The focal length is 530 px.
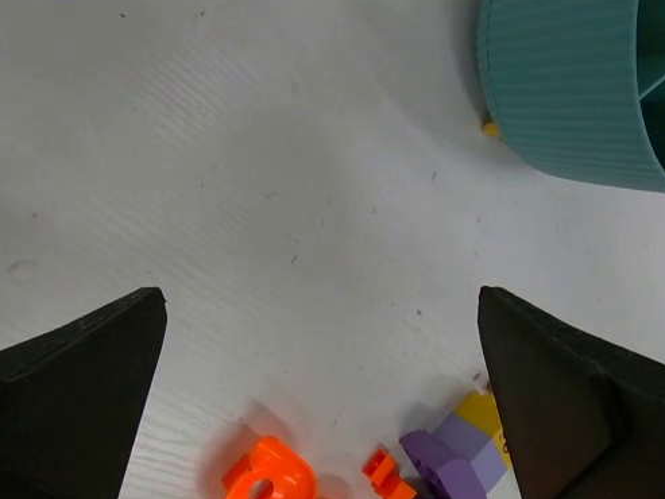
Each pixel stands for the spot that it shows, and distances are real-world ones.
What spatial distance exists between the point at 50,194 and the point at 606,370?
17.6 cm

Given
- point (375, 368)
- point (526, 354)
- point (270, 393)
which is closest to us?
point (526, 354)

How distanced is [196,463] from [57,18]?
183mm

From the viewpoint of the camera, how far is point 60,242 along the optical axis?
0.611ft

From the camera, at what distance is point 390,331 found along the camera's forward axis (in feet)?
0.912

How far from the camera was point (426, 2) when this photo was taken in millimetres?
247

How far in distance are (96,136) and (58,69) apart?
24 millimetres

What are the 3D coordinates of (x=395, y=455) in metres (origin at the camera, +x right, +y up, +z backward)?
(0.036, -0.116, -0.299)

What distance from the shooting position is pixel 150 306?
14.3 cm

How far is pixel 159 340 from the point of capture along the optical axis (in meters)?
0.149

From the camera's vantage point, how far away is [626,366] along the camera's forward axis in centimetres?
8.7

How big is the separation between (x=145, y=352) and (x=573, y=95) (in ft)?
0.617

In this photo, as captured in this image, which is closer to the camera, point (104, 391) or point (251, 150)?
point (104, 391)

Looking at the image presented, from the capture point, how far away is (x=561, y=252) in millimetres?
343

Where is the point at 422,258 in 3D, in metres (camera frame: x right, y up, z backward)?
(0.048, -0.005, -0.279)

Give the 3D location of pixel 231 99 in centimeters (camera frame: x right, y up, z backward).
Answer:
(-4.0, 5.9, -20.8)

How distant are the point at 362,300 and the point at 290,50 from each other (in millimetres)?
122

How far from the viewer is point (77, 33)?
176 millimetres

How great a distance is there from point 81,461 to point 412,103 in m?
0.208

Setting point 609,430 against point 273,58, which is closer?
point 609,430

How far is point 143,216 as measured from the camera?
0.655 feet

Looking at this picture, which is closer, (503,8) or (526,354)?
(526,354)

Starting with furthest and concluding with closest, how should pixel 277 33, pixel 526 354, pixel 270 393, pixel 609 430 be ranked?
pixel 270 393 > pixel 277 33 > pixel 526 354 > pixel 609 430
